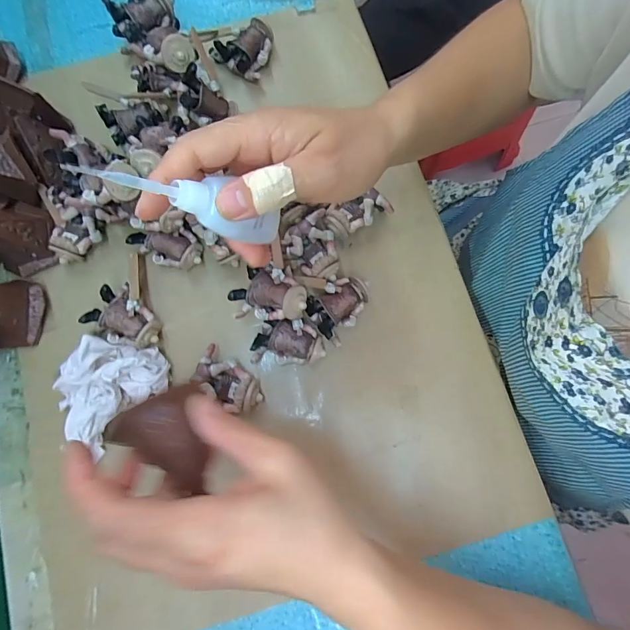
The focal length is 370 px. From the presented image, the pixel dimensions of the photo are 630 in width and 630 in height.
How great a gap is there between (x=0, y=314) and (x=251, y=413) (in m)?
0.227

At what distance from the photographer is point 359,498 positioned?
0.302m

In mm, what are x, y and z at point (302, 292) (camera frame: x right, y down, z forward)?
(-10, -17, 293)

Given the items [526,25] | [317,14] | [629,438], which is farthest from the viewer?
[317,14]

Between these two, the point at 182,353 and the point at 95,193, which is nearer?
the point at 95,193

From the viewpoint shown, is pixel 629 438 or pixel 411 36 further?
pixel 411 36

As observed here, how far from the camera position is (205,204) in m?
0.195

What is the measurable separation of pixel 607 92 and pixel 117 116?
1.269 feet

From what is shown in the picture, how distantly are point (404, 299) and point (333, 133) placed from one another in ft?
0.611

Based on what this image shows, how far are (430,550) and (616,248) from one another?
25.1 centimetres

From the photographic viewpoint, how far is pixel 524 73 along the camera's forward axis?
0.289 metres

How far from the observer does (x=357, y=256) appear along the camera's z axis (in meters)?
0.347

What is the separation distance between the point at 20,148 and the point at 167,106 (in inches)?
5.34

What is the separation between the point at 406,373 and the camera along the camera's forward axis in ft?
1.076

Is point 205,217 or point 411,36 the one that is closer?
point 205,217

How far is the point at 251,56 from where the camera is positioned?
1.229ft

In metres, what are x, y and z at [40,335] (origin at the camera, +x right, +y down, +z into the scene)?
(-0.249, 0.018, 0.338)

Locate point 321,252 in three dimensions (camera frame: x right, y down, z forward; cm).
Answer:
(0.6, -5.5, 32.8)

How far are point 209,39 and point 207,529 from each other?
0.433 m

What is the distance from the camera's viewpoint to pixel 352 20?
15.65 inches

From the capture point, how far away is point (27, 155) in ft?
1.071

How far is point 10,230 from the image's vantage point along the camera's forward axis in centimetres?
32.1

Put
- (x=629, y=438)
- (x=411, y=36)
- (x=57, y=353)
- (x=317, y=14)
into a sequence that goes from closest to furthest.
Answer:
(x=629, y=438) → (x=57, y=353) → (x=317, y=14) → (x=411, y=36)
